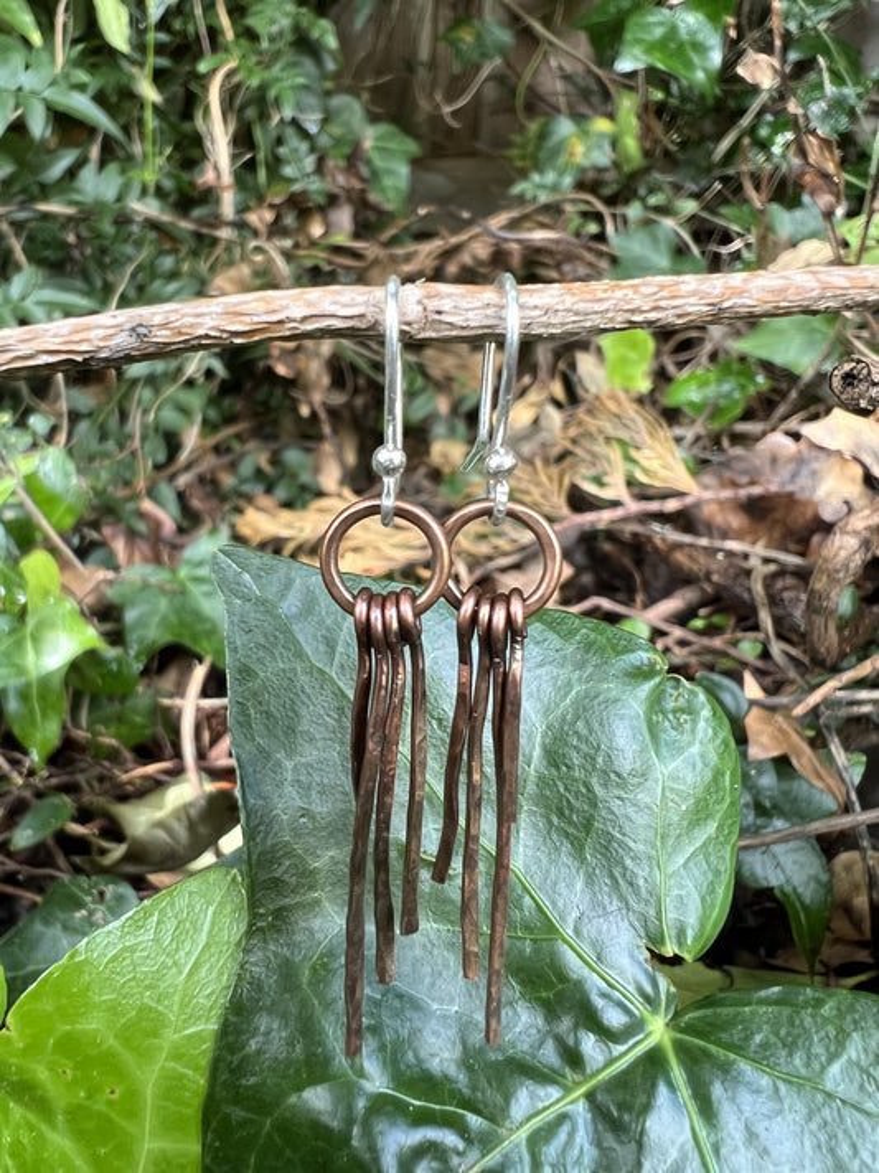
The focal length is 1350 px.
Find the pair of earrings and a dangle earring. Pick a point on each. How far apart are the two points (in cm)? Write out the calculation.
Pair of earrings: pixel (472, 697), depth ≈ 11.1 cm
Dangle earring: pixel (386, 700), depth ≈ 10.8 cm
Gap in the image plane ≈ 0.7 cm
Depth gap = 11.1 − 10.8 = 0.3 cm
Distance = √(gap in the image plane² + depth gap²) = √(0.7² + 0.3²) = 0.8 cm
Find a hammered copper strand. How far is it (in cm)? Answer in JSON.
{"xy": [361, 837], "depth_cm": 10.9}
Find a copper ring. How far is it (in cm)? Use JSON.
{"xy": [406, 515], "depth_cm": 11.0}
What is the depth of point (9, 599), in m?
0.159
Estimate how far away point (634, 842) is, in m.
0.124
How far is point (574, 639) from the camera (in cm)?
12.8
